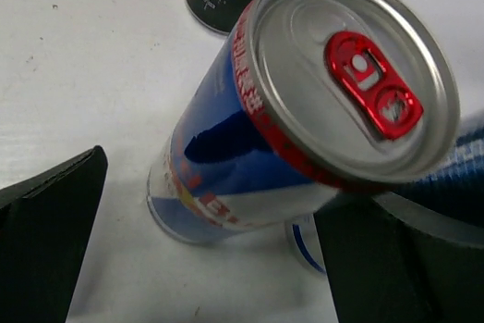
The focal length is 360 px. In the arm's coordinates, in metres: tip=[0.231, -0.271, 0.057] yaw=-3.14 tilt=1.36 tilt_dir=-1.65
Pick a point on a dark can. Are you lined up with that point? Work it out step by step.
Dark can: pixel (472, 188)
Where the gripper would land if lowered straight down: (205, 159)
Error right in the picture ~ 0.063 m
Error up in the picture ~ -0.021 m
Picture right, in the arm's axes = (cos(yaw), sin(yaw)) = (cos(-3.14), sin(-3.14)) = (-1.000, -0.002)
Picture up, in the arm's axes = (-sin(yaw), cos(yaw)) = (0.002, -1.000)
Move = error right * picture right + error up * picture up = 0.063 * (-1.000, -0.002) + (-0.021) * (0.002, -1.000) = (-0.063, 0.021) m
Goal = tip + move = (0.231, -0.271) + (-0.063, 0.021) = (0.168, -0.250) m
Distance to move = sqrt((-0.063)**2 + 0.021**2) = 0.066 m
Lined up (within 0.02 m)? 0.066 >= 0.02, so no
